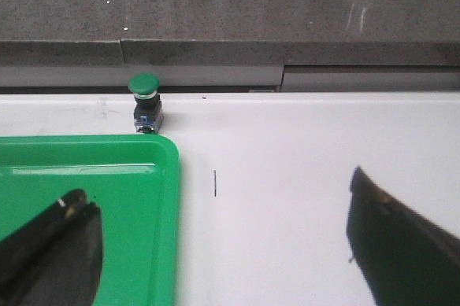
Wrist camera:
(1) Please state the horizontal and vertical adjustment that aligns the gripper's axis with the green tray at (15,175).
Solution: 238 millimeters to the left, then 165 millimeters down
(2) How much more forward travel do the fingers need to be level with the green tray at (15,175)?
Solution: Approx. 304 millimeters
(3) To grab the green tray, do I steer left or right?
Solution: Left
